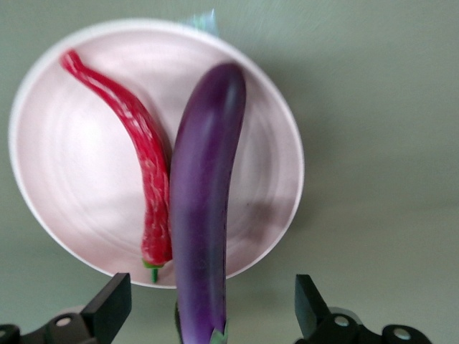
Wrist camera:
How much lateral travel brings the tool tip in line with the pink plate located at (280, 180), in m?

right: 0.045

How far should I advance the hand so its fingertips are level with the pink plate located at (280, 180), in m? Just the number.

0.043

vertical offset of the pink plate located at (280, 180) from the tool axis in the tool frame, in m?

up: 0.055

